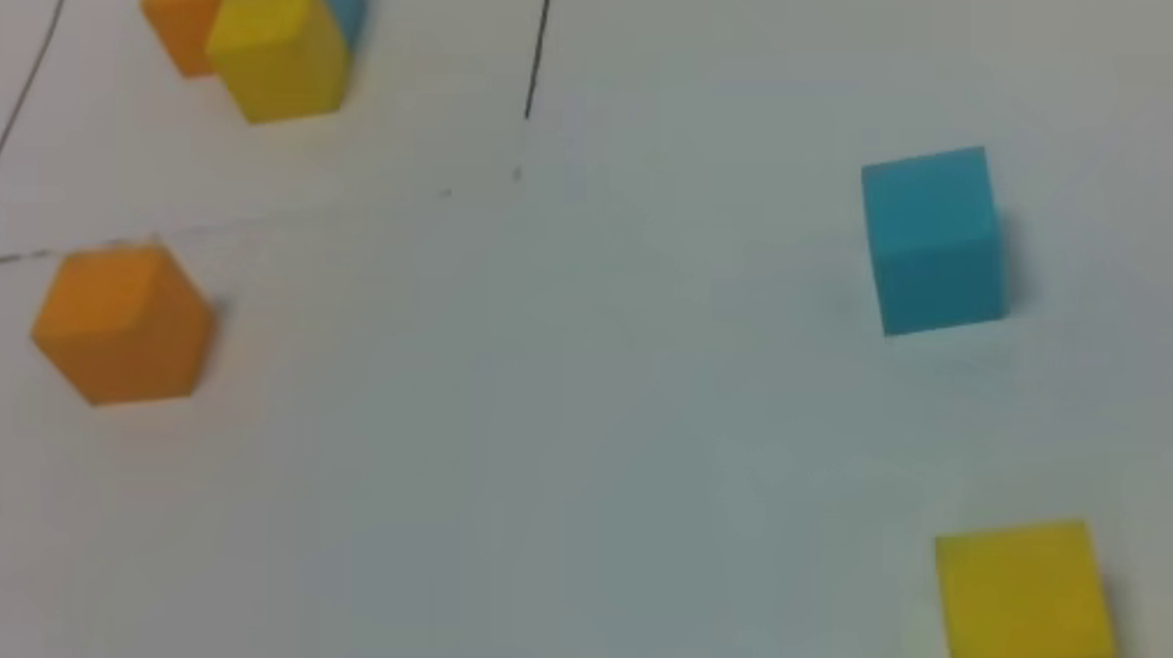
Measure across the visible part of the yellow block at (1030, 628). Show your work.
True size ≈ 3.9 cm
Edges: (951, 641), (1109, 617)
Size in pixels = √((1109 − 951)² + (641 − 617)²) = 160 px
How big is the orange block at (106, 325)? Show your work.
True size ≈ 6.0 cm
Edges: (36, 325), (212, 325)
Size in pixels = 212 − 36 = 176 px
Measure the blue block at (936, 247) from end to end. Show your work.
True size ≈ 5.5 cm
Edges: (922, 156), (949, 326)
Size in pixels = √((949 − 922)² + (326 − 156)²) = 172 px
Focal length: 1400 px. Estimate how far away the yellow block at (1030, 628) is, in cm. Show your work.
Depth = focal length × true size ÷ size in pixels = 1400 × 3.9 ÷ 160 = 34.1 cm
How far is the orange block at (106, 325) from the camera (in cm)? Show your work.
Depth = focal length × true size ÷ size in pixels = 1400 × 6.0 ÷ 176 = 47.7 cm
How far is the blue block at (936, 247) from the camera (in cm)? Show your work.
Depth = focal length × true size ÷ size in pixels = 1400 × 5.5 ÷ 172 = 44.8 cm
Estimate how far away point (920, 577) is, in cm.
40.2
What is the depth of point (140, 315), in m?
0.481
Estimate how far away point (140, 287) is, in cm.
48.4
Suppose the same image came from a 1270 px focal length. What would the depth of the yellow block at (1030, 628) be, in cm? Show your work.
Depth = focal length × true size ÷ size in pixels = 1270 × 3.9 ÷ 160 = 31.0 cm
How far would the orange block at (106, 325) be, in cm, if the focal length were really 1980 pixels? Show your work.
Depth = focal length × true size ÷ size in pixels = 1980 × 6.0 ÷ 176 = 67.5 cm
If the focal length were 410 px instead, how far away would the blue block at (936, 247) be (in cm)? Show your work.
Depth = focal length × true size ÷ size in pixels = 410 × 5.5 ÷ 172 = 13.1 cm
